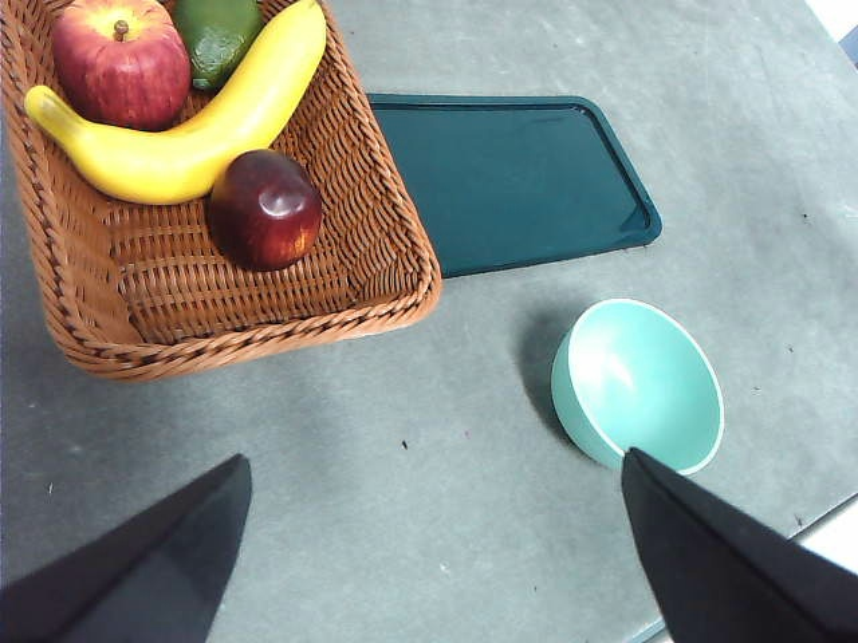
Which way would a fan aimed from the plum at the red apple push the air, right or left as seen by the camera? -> Left.
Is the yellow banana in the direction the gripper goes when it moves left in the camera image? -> Yes.
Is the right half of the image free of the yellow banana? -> Yes.
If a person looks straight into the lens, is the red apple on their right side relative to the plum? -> Yes.
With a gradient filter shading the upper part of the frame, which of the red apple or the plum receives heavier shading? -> The red apple.
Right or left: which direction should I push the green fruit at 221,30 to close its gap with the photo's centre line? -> Right.
